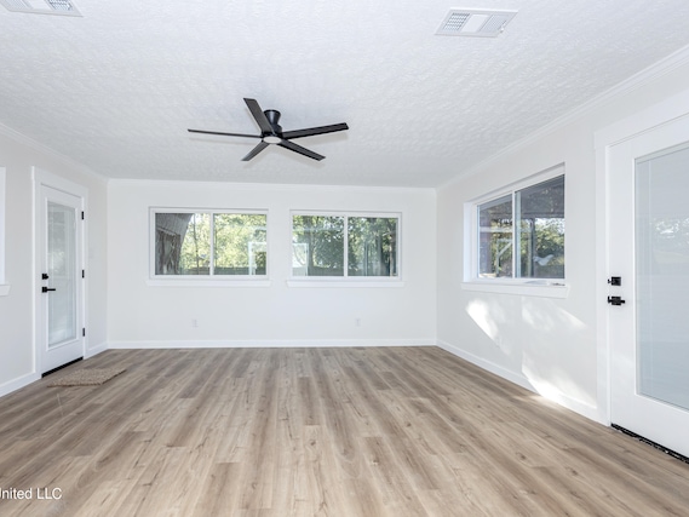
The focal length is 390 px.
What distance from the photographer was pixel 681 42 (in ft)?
7.35

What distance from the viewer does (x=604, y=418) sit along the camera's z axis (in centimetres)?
288

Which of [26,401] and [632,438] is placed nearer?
[632,438]

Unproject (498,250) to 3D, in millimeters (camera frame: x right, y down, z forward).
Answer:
(1845, -101, 4647)

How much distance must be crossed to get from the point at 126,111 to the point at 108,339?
3727 mm

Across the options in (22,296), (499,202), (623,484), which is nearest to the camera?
(623,484)

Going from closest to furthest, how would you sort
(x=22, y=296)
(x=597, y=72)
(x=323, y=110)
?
(x=597, y=72) → (x=323, y=110) → (x=22, y=296)

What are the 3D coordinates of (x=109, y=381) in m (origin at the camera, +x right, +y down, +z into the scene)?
(-2.39, 1.26, 3.94)

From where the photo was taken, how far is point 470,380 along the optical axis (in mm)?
4052

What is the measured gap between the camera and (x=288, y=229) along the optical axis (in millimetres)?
5862

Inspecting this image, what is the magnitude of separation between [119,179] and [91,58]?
358cm

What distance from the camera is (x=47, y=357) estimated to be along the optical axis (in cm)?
422

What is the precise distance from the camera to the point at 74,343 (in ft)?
15.6

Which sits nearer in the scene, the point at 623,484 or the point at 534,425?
the point at 623,484

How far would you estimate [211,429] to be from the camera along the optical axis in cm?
278

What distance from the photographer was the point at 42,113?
3.21 metres

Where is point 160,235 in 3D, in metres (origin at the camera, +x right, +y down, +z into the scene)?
(-2.74, -0.34, 5.78)

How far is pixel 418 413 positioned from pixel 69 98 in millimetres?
3641

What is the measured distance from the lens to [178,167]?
16.1 feet

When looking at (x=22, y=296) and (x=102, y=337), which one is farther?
(x=102, y=337)

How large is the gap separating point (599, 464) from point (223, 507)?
213 cm

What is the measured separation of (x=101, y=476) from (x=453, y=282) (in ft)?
14.7

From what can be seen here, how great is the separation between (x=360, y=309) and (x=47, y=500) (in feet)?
14.4
